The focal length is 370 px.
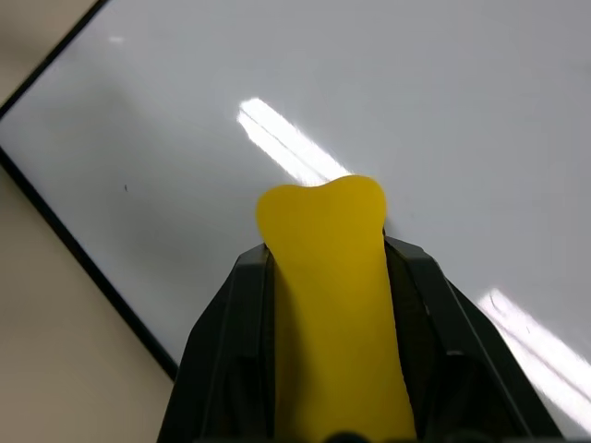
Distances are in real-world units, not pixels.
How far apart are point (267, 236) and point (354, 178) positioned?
2.8 cm

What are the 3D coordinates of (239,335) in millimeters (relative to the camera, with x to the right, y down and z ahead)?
(-9, 20, 64)

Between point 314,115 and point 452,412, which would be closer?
point 452,412

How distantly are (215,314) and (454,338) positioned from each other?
4.3cm

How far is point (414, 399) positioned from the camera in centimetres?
7.1

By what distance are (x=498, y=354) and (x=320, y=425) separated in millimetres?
39

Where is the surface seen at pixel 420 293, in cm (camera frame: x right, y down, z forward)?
(2.5, 1.4, 7.0)

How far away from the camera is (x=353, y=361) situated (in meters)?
0.08

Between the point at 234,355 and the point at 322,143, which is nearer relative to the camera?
the point at 234,355

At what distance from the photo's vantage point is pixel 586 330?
96 millimetres

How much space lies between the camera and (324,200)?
0.10 meters

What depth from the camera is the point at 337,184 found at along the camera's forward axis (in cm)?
9.8

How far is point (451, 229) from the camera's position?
11.0cm

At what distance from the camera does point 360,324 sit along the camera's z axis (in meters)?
0.08

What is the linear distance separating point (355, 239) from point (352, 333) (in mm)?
23

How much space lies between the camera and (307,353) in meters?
0.08

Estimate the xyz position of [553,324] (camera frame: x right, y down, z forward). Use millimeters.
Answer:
(72, 28, 98)

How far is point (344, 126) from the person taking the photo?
12.4 cm

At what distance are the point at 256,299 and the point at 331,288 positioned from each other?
0.072 feet

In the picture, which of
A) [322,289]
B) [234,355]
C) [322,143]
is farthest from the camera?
[322,143]

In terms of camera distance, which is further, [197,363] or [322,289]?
[322,289]

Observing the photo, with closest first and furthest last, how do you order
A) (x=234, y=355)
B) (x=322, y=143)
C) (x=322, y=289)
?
(x=234, y=355), (x=322, y=289), (x=322, y=143)
